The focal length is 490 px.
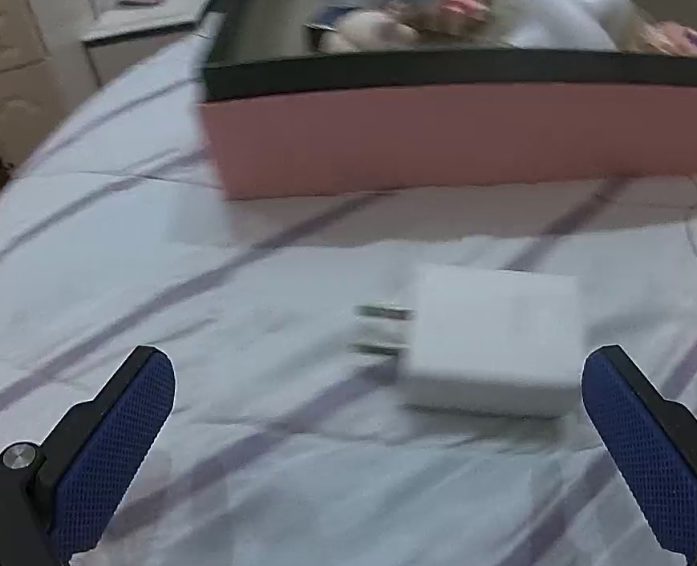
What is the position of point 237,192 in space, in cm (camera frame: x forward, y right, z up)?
(18.3, -4.3, 3.4)

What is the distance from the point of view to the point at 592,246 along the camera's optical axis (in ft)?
0.528

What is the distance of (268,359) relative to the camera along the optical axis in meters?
0.144

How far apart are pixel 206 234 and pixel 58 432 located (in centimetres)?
10.8

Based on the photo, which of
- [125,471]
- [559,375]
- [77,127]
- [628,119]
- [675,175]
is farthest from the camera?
[77,127]

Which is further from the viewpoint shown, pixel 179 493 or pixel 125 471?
pixel 179 493

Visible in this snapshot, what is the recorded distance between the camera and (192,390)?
0.139 meters

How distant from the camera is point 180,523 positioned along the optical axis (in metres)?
0.116

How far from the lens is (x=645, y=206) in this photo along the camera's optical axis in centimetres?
16.9

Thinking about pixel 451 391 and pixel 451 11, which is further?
pixel 451 11

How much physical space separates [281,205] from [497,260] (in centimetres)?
8.1

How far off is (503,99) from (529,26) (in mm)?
57

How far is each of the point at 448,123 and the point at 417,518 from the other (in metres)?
0.124

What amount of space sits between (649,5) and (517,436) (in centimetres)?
31.5

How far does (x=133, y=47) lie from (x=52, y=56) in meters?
0.194

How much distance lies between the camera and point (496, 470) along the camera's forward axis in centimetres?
12.0

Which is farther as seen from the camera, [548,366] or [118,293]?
[118,293]

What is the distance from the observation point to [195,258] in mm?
168

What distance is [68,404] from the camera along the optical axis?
13.6cm

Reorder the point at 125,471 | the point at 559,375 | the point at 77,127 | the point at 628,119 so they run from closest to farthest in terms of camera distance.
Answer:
the point at 125,471, the point at 559,375, the point at 628,119, the point at 77,127

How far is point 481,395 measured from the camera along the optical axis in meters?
0.122

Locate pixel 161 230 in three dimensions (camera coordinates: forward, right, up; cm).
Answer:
(17.7, -7.1, 1.8)

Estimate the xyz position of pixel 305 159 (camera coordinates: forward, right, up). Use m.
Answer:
(0.172, -0.015, 0.043)
